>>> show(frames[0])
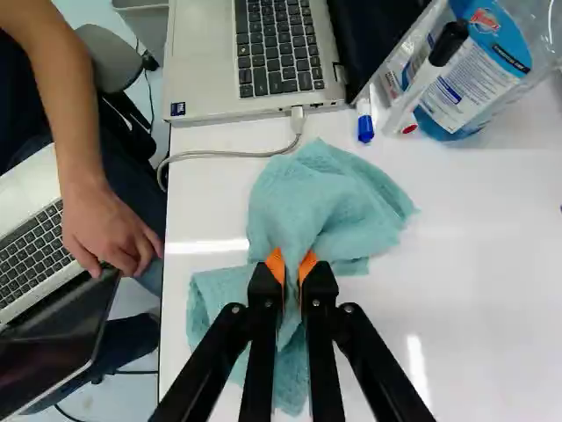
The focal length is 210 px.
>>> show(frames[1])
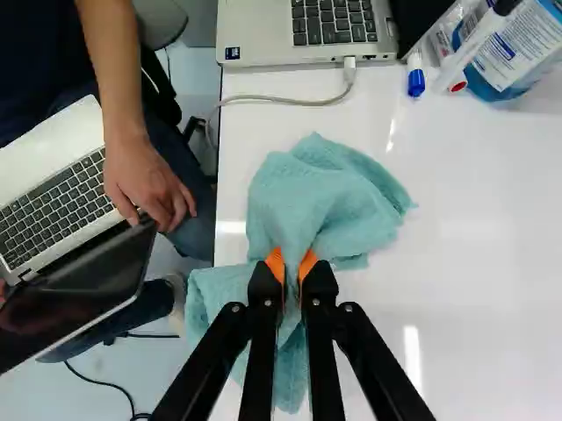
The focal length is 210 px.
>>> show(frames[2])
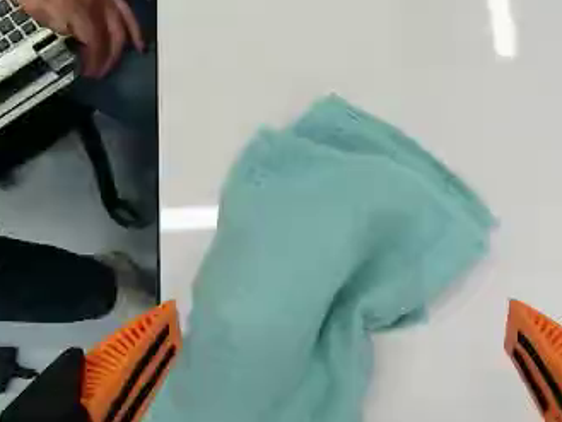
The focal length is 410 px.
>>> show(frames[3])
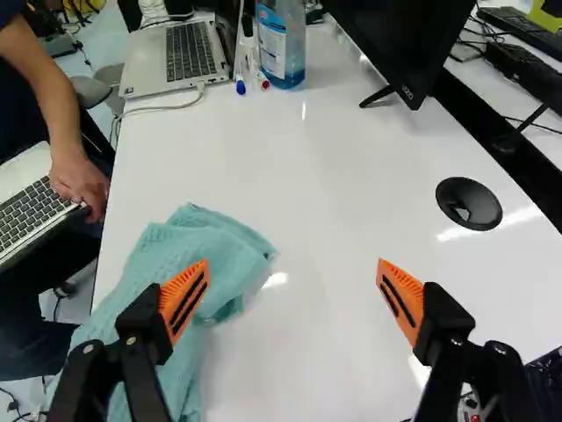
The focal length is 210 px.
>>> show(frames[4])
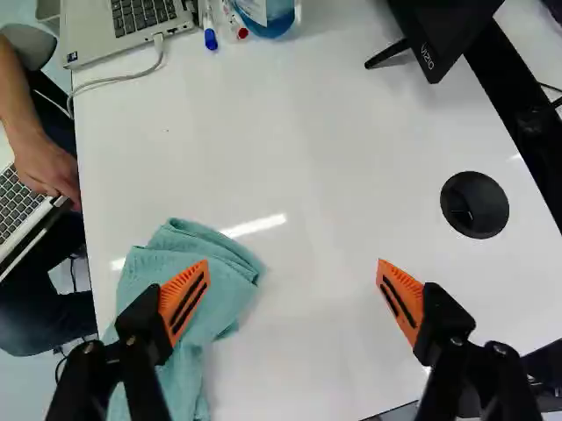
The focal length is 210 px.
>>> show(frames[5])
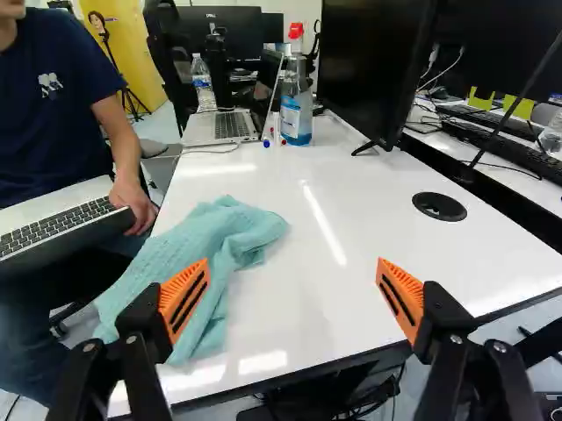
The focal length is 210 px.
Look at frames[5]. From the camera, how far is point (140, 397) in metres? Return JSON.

{"result_m": 0.081}

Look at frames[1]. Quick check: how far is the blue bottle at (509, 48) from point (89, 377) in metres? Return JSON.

{"result_m": 1.535}

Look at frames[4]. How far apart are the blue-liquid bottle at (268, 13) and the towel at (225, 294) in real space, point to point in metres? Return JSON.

{"result_m": 0.371}

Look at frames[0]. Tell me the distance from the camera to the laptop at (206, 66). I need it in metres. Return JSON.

{"result_m": 0.259}

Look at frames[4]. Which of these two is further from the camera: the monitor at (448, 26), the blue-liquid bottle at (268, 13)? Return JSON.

{"result": "blue-liquid bottle"}

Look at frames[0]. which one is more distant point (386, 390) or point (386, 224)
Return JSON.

{"result": "point (386, 224)"}

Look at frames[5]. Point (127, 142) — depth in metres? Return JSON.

{"result_m": 0.569}

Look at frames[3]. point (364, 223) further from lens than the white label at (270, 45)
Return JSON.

{"result": false}

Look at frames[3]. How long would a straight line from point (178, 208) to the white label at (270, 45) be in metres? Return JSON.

{"result_m": 0.329}

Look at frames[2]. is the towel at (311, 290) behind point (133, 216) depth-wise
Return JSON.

{"result": false}

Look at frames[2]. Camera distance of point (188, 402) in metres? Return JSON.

{"result_m": 0.219}

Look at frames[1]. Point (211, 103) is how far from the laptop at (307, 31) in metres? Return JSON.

{"result_m": 1.014}

